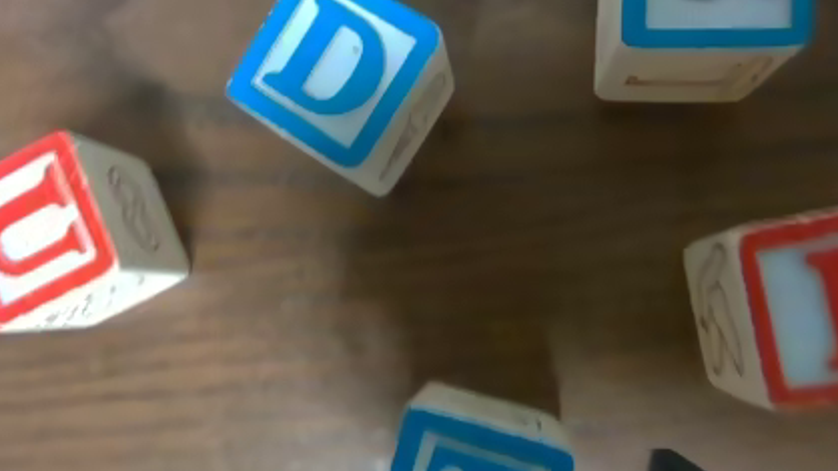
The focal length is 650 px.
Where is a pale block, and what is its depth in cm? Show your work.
Pixel: (341, 81)
Edge pixels: (301, 150), (393, 2)
Size in the image = √((393 − 301)² + (150 − 2)²) = 174 px
True size ≈ 3.1 cm
Distance = focal length × true size / size in the image = 650 × 3.1 / 174 = 11.6 cm
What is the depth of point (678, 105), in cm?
13.7
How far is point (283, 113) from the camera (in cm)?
11.8
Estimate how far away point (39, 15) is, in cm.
15.9
